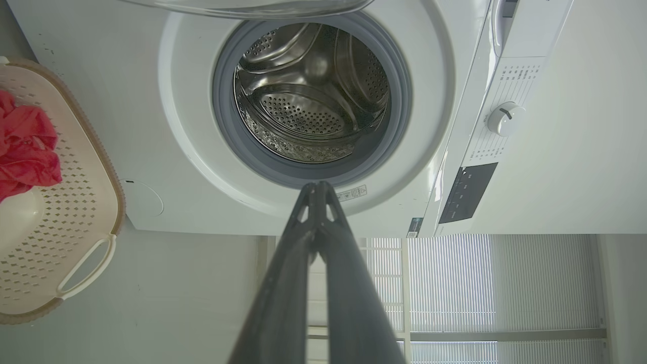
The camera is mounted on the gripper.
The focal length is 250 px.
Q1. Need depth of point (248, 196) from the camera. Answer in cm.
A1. 54.9 cm

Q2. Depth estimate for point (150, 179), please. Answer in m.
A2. 0.519 m

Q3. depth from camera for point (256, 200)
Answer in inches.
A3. 21.8 in

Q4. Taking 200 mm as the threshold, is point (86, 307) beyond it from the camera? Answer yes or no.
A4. yes

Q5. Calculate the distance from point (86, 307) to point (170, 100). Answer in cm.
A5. 49.3 cm

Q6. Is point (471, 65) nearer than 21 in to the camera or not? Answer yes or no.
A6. yes

